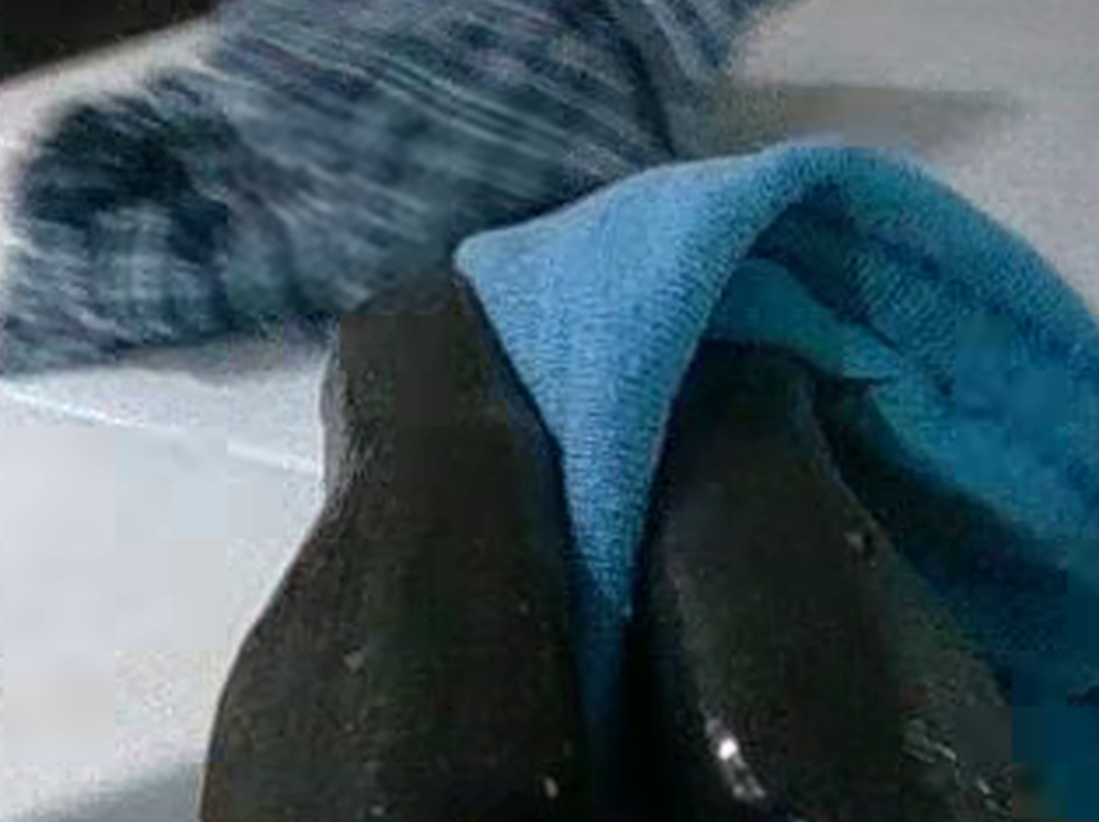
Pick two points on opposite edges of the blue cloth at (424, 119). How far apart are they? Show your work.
Physical size ≈ 23.5 cm
Endpoints: (16, 201), (726, 59)
Apparent size = √((726 - 16)² + (201 - 59)²) = 724 px
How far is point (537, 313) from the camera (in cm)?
8.1
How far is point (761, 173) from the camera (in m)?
0.084
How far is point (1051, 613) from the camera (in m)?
0.092
